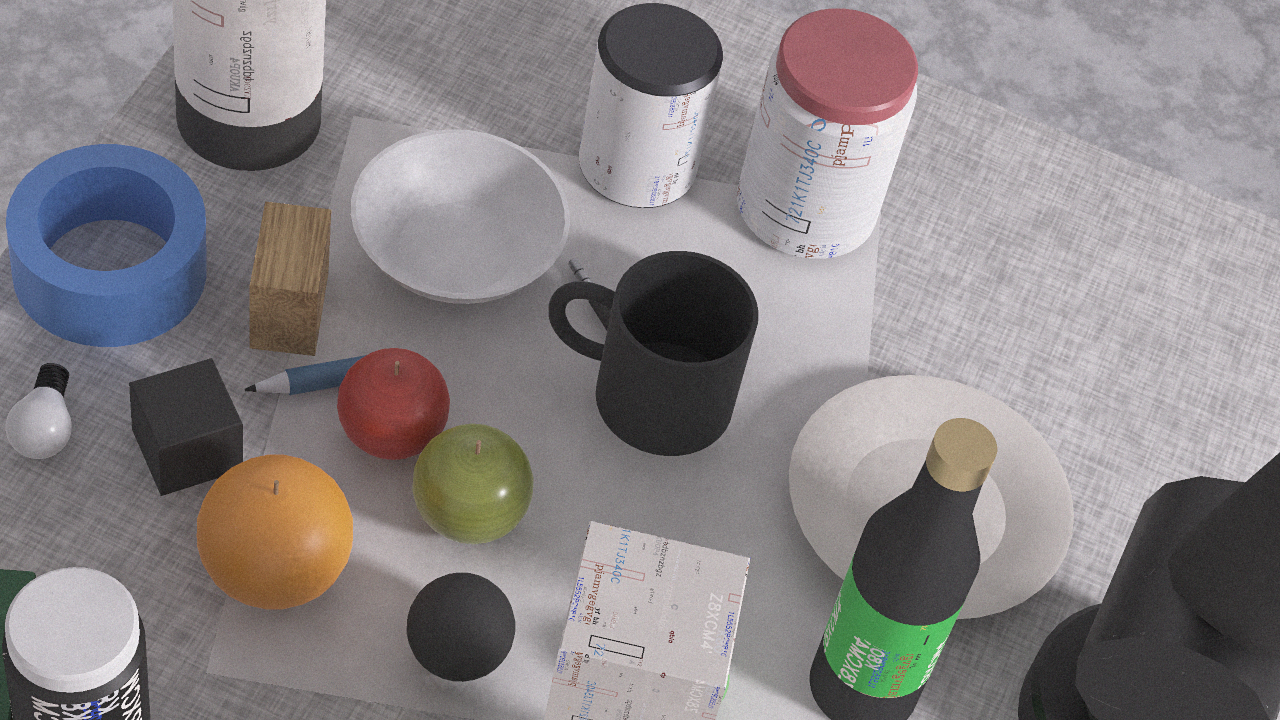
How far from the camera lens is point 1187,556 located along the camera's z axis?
3.858ft

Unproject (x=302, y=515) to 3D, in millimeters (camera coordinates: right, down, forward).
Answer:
(-173, 80, 1247)

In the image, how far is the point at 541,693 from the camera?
1.287 metres

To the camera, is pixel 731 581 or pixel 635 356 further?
pixel 635 356

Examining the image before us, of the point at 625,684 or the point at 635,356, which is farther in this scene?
the point at 635,356

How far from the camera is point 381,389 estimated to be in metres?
1.321

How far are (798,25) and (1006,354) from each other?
0.773 feet

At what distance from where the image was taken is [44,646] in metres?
1.125

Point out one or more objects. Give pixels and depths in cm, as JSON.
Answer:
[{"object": "ball", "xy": [460, 627], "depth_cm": 124.3}, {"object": "jar", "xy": [75, 649], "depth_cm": 112.6}]

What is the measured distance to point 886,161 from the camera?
1427 millimetres

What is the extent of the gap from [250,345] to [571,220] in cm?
21.6

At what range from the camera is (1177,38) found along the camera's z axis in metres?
2.833

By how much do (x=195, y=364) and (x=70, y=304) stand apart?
0.281 ft

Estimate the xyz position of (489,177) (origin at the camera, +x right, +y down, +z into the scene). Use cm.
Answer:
(-9.1, -11.0, 147.0)

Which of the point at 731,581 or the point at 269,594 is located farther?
the point at 269,594

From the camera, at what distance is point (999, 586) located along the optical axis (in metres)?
1.349

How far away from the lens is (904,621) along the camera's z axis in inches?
47.41

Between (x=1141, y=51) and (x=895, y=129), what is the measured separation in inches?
58.68
